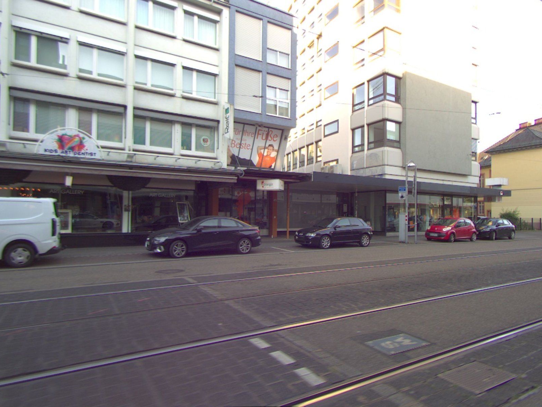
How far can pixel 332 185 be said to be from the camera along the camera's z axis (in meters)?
22.7

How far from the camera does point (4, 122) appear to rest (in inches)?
497

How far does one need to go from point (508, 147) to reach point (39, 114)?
1760 inches

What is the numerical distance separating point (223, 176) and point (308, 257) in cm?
622

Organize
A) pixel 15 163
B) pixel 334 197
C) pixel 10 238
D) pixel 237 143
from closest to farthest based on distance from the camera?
1. pixel 10 238
2. pixel 15 163
3. pixel 237 143
4. pixel 334 197

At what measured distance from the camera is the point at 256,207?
70.0 feet

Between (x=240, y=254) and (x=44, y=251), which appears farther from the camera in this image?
(x=240, y=254)

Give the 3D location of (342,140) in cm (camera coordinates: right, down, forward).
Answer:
(584, -494, 2741)

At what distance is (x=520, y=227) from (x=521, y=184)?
625cm

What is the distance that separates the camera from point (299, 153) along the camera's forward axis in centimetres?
3525

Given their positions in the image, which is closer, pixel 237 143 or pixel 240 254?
pixel 240 254

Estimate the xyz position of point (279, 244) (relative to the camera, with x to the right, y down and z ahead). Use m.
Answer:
(0.39, 1.86, 15.71)

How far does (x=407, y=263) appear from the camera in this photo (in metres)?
9.56

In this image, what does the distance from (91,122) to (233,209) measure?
38.8 ft

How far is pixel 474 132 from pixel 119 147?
29.6 metres

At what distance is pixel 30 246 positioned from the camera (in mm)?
9706

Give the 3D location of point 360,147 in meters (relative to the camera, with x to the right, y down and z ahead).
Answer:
(7.35, -4.47, 27.66)

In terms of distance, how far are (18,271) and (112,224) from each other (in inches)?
380

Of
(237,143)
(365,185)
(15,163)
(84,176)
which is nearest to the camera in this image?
(15,163)

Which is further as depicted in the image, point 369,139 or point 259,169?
point 369,139

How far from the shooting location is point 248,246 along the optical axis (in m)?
13.3

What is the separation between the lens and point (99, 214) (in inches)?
961

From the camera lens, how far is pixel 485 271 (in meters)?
8.17
